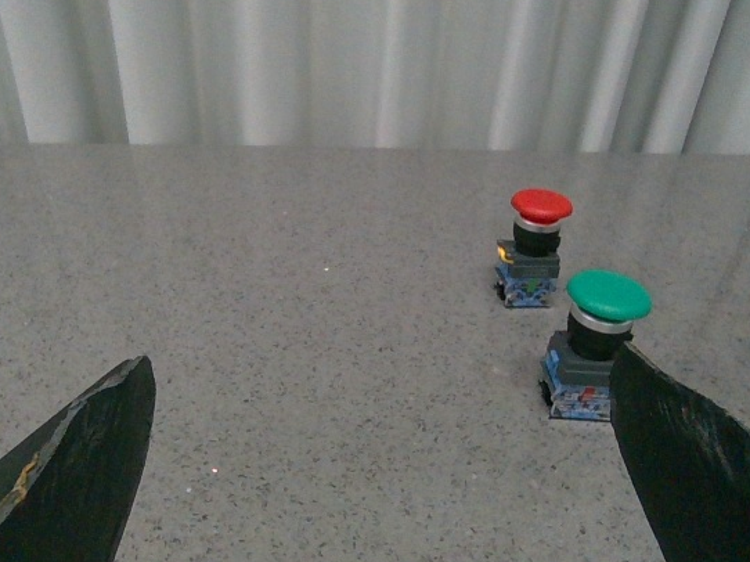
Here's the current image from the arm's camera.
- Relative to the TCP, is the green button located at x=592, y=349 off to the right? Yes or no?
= yes
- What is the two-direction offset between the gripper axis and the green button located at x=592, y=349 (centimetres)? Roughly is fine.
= 13 to the right and 11 down
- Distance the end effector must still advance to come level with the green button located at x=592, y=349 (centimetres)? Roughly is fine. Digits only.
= 14
